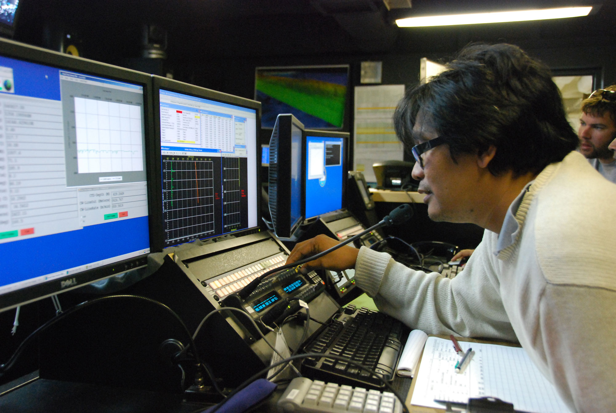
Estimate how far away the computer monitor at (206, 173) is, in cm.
97.5
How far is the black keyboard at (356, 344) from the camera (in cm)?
89.5
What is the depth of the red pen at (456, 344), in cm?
89.8
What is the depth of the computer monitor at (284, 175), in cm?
121.9
